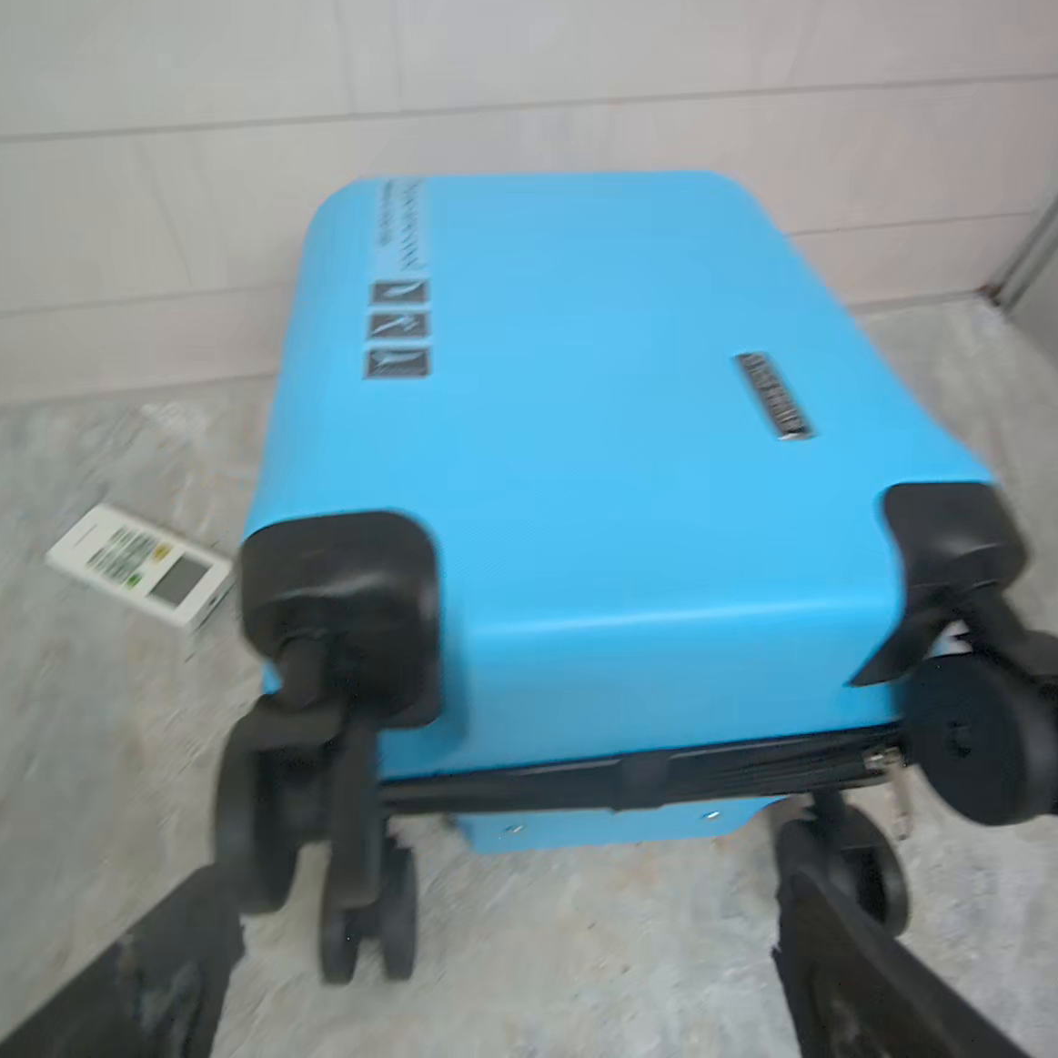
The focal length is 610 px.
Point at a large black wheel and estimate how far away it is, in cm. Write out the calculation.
Position in the image: (253, 840)
Edge pixels: (222, 753), (276, 909)
Size in the image = √((276 - 222)² + (909 - 753)²) = 165 px
Real size ≈ 4.7 cm
Distance from the camera = focal length · real size / size in the image = 610 · 4.7 / 165 = 17.4 cm
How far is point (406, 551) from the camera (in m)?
0.205
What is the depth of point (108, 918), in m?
0.334
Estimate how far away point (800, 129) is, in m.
0.559
